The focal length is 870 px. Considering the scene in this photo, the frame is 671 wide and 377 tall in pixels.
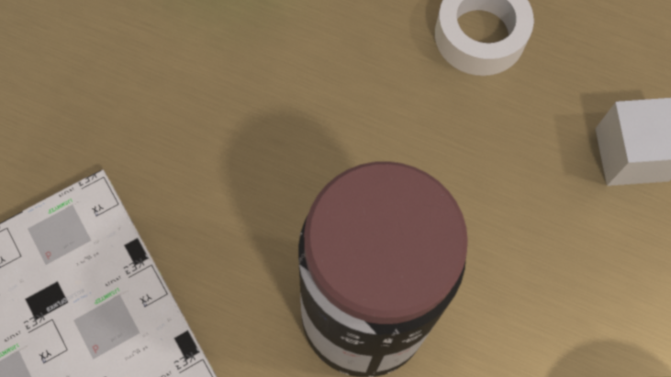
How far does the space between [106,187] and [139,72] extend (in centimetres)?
7.7

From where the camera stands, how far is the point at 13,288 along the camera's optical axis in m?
0.413

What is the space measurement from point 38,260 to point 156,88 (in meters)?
0.114

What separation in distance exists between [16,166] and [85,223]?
6.0 centimetres

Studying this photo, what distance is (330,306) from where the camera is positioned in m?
0.310

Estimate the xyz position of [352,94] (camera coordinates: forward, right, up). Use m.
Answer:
(0.473, 0.009, 0.051)

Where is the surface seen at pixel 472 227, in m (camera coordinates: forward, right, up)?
(0.449, 0.070, -0.020)

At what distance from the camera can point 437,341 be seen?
1.404ft

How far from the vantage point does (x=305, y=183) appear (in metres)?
0.455

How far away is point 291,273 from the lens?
0.438 metres

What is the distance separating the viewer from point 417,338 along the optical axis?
0.342m

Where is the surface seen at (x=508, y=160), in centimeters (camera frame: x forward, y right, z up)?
(46.2, 9.2, 1.4)

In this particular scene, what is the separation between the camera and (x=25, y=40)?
0.479 metres

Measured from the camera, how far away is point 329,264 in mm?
297

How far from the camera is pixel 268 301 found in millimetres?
433
